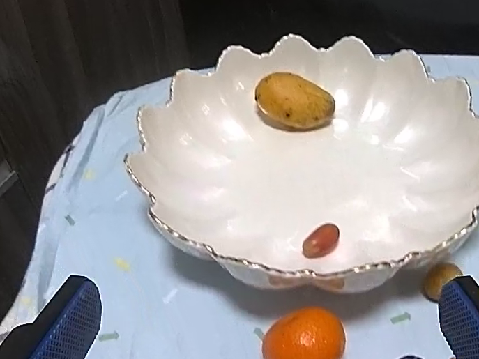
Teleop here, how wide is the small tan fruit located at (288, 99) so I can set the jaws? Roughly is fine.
about 5cm
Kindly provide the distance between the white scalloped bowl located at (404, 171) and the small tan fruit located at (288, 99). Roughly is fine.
about 12cm
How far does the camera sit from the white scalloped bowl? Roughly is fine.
about 35cm
